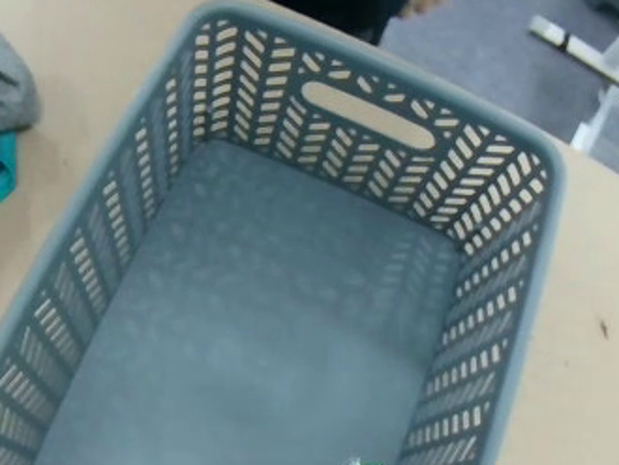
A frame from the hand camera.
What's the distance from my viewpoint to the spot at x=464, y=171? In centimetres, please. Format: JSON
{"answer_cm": 39.8}

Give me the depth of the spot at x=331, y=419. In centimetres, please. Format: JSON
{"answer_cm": 38.9}

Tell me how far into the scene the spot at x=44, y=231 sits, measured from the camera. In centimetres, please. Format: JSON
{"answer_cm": 41.3}

